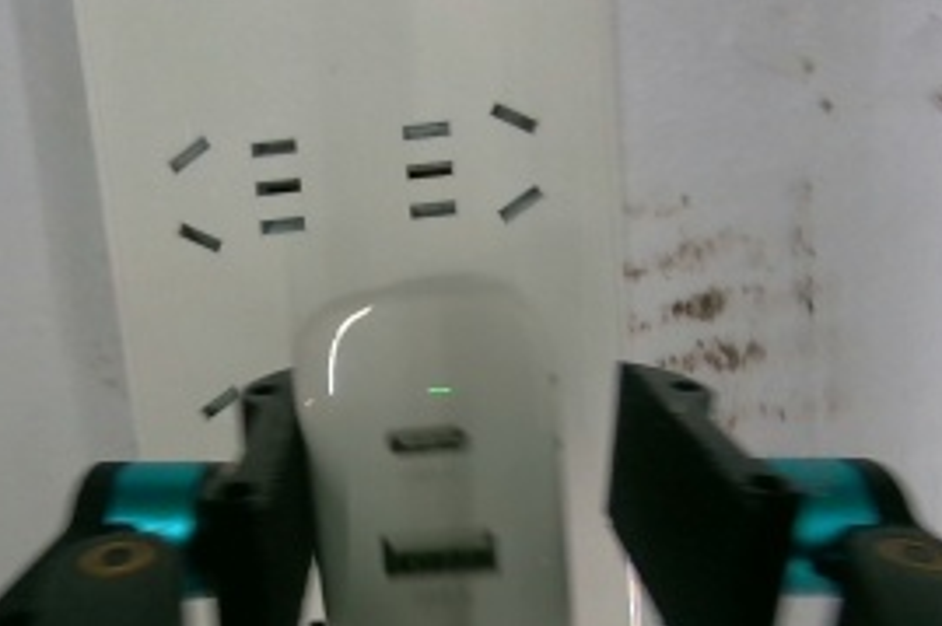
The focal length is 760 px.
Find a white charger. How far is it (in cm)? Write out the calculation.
Position in the image: (435, 494)
Opposite edges: (316, 502), (560, 483)
Apparent size = sqrt((560 - 316)^2 + (502 - 483)^2) = 245 px
Actual size: about 2.9 cm
Distance = focal length * actual size / apparent size = 760 * 2.9 / 245 = 9.0 cm
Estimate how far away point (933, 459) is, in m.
0.156
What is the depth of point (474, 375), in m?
0.090
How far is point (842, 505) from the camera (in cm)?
7.6
